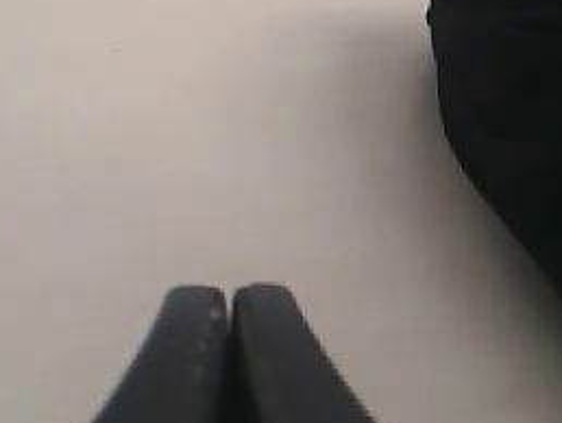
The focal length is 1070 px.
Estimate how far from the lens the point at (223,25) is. 60.0 cm
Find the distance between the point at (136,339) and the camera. 40.3 cm
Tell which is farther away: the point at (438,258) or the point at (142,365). the point at (438,258)
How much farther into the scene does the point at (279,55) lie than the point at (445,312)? 14.9 cm
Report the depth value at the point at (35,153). 49.0 cm
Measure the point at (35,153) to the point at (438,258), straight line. 18.7 cm
